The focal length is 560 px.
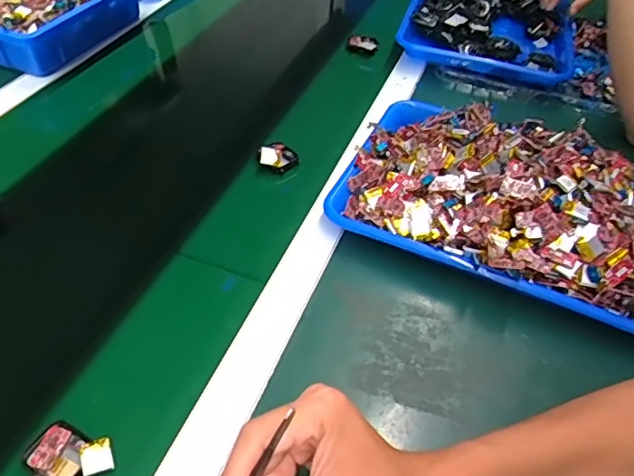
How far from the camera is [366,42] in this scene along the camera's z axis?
0.830 m

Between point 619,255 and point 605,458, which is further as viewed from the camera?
point 619,255

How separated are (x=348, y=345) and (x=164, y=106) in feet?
3.822

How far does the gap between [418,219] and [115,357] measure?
29.3cm

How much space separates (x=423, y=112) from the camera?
0.670 metres

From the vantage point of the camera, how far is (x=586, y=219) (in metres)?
0.492

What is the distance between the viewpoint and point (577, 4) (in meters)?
0.818

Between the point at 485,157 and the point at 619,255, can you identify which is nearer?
the point at 619,255

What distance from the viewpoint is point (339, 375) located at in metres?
0.445

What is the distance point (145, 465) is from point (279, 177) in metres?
0.335

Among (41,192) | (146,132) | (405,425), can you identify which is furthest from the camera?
(146,132)

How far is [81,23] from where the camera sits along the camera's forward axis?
0.758 metres

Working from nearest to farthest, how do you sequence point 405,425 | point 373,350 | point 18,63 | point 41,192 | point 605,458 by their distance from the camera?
point 605,458 → point 405,425 → point 373,350 → point 41,192 → point 18,63

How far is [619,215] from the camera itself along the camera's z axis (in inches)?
19.82

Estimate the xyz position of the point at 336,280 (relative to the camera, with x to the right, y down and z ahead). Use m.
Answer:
(0.019, 0.040, 0.517)

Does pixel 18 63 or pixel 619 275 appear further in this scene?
pixel 18 63

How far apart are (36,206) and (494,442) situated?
1.541 ft

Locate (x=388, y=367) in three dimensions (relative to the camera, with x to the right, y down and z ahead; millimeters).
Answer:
(58, 105, 450)

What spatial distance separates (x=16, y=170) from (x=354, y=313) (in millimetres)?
525

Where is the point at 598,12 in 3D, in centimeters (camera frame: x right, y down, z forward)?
(44.4, -35.6, 87.4)

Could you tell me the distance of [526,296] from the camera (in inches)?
19.68

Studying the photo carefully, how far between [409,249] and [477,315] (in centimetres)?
8.6

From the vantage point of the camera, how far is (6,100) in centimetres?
69.7
